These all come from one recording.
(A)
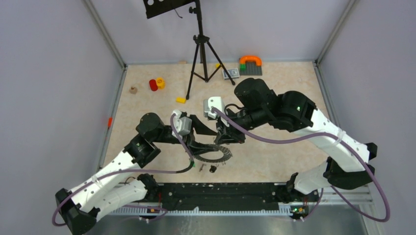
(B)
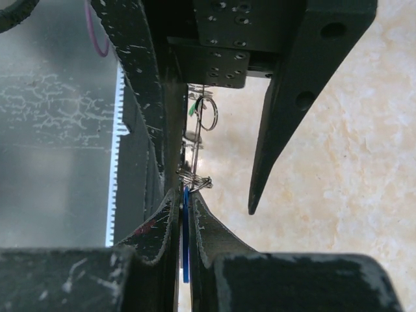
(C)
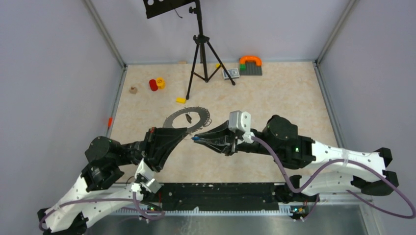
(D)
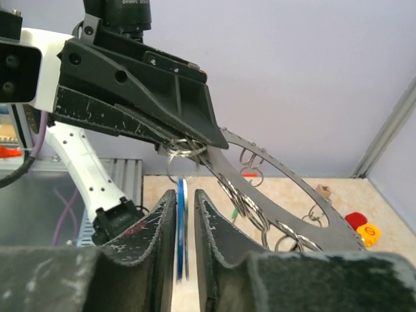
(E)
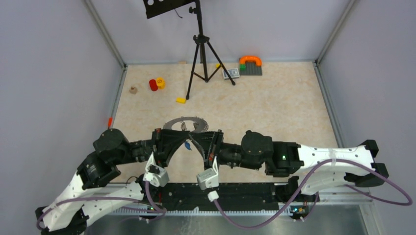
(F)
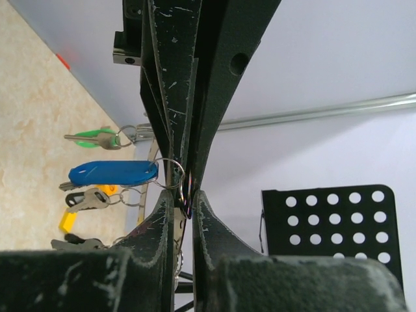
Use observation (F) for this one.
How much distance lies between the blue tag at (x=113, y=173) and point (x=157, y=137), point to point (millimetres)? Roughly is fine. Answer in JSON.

{"answer_mm": 28}

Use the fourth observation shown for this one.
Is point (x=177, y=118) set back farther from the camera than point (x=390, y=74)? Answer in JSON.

{"answer": false}

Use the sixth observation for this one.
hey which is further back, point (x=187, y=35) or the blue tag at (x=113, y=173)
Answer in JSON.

{"answer": "blue tag at (x=113, y=173)"}

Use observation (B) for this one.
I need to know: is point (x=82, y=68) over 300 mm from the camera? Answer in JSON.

{"answer": true}

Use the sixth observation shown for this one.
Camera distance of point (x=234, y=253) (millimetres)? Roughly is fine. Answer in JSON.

{"answer_mm": 74}

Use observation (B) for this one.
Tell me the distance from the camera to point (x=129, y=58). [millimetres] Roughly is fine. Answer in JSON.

{"answer_mm": 117}

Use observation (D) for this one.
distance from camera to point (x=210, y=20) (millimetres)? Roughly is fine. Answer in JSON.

{"answer_mm": 599}

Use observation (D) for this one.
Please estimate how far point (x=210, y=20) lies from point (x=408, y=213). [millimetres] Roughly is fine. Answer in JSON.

{"answer_mm": 750}

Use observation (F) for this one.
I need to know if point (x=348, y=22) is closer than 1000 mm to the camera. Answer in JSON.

{"answer": true}

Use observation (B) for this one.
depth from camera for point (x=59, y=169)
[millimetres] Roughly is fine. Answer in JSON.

{"answer_mm": 497}

